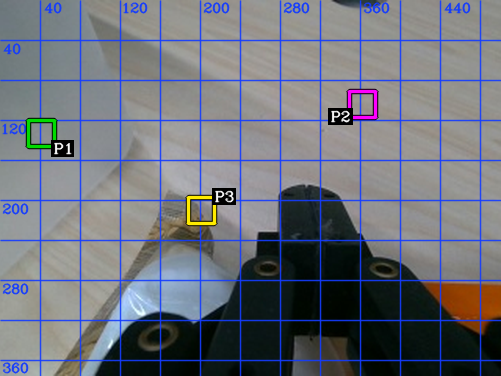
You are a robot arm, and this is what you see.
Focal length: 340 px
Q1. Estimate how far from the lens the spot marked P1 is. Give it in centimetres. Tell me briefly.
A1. Around 12.3 cm.

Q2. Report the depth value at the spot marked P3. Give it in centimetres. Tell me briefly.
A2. 15.8 cm or so.

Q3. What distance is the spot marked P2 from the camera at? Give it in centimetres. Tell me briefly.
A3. Maybe 18.2 cm.

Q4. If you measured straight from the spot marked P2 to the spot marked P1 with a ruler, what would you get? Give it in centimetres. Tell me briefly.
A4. It's about 14.9 cm.

